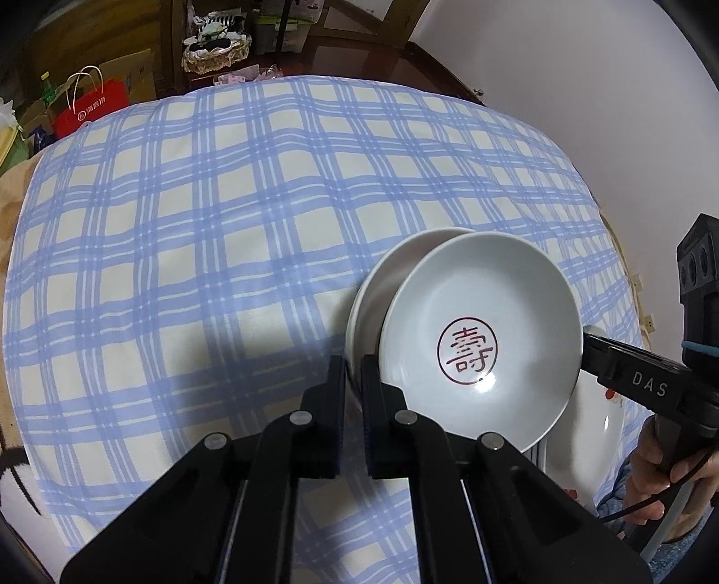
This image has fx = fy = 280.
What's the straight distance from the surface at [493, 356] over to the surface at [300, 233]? around 14.7cm
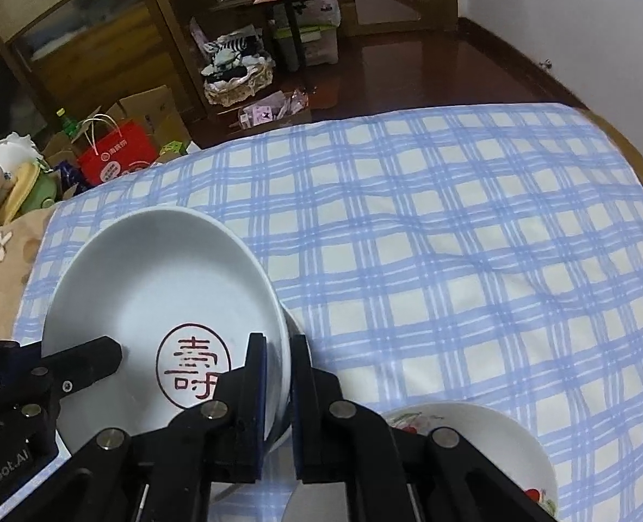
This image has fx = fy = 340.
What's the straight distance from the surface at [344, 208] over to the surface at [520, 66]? around 167.4cm
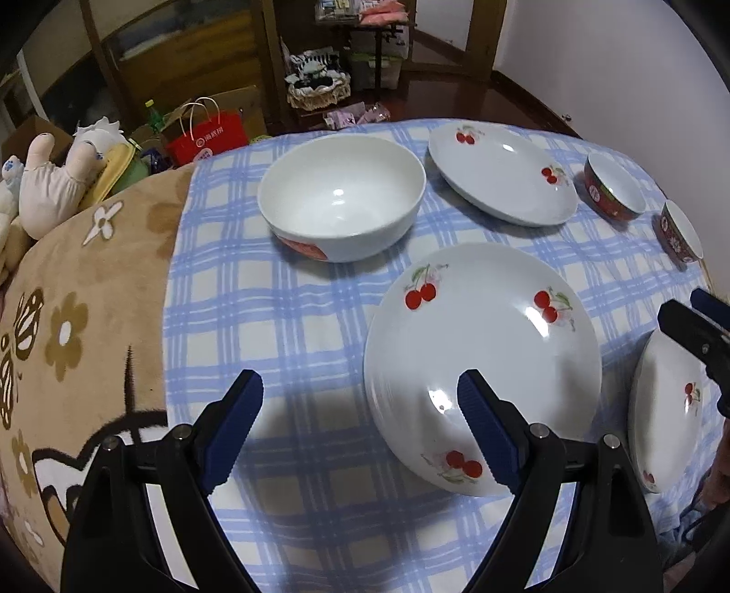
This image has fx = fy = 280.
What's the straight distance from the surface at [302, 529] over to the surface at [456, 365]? around 16.4cm
